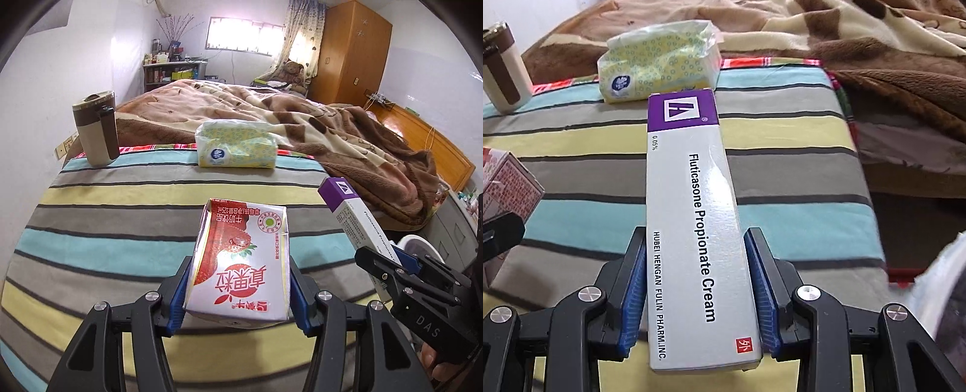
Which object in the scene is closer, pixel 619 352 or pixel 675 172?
pixel 619 352

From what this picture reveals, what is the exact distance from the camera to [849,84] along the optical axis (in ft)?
1.211

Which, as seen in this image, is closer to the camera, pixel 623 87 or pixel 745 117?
pixel 745 117

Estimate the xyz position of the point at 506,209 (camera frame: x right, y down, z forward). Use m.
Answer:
(-0.115, 0.010, 0.130)

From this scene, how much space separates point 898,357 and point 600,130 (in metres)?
0.314

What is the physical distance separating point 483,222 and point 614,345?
0.103 metres

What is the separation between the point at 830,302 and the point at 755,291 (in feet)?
0.092

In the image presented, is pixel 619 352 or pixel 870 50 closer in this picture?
pixel 619 352

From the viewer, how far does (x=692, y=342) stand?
0.281ft

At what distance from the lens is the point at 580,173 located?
0.841 ft

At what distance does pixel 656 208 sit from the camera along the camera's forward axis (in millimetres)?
114

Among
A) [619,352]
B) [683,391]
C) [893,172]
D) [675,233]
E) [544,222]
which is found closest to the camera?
[619,352]

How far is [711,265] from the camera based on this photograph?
0.101 m

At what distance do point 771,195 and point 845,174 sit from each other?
2.39 inches

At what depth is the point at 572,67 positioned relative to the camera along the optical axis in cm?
50.0

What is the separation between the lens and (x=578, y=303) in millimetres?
71

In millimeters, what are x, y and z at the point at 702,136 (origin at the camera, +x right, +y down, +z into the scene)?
(-10, -27, 134)

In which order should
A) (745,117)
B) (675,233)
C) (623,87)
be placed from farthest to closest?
(623,87)
(745,117)
(675,233)

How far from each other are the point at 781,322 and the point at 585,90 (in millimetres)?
400

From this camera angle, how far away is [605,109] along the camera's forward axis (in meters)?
0.322

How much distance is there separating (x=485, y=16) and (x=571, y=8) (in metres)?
0.657

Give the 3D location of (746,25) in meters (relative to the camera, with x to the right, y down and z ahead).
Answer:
(0.054, -0.359, 0.572)

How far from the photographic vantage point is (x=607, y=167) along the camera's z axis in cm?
25.7
